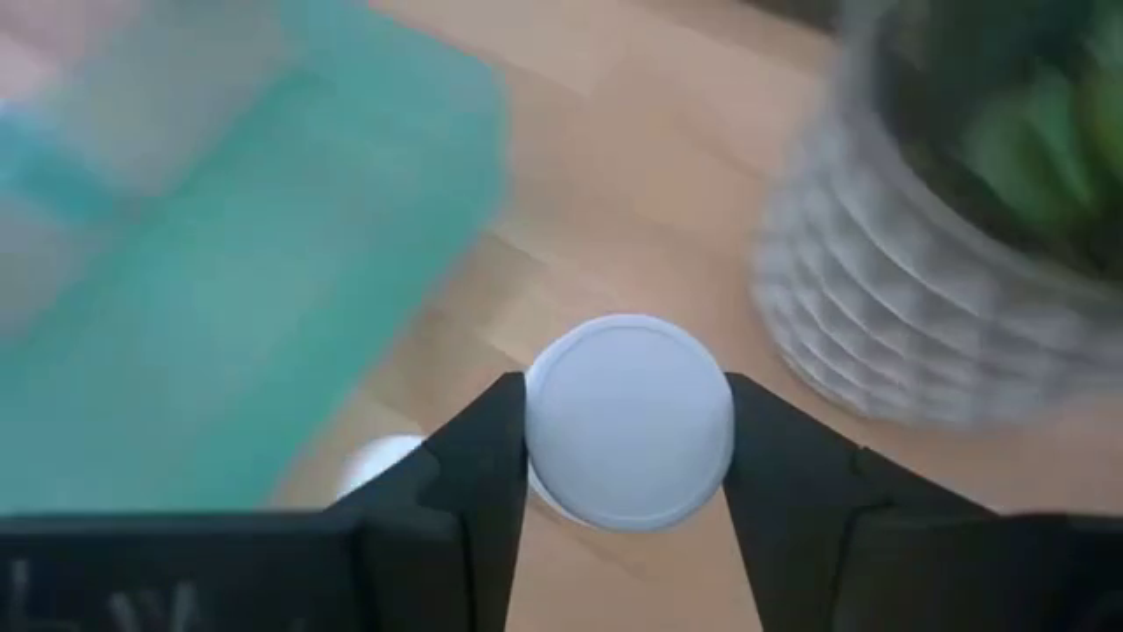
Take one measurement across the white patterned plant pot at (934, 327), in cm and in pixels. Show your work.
Actual size ≈ 10.8 cm
Edges: (787, 169), (1040, 413)
Size in the image = √((1040 - 787)² + (413 - 169)²) = 351 px
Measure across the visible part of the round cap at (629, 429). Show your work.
Actual size ≈ 3.4 cm
Edges: (629, 315), (629, 529)
Size in the image = 529 - 315 = 214 px
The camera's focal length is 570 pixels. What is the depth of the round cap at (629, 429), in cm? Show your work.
Distance from the camera = focal length · actual size / size in the image = 570 · 3.4 / 214 = 9.1 cm
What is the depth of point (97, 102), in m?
0.267
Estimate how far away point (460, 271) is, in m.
0.274
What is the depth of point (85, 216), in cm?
28.7
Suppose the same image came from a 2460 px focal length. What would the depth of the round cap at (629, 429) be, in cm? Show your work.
Distance from the camera = focal length · actual size / size in the image = 2460 · 3.4 / 214 = 39.1 cm
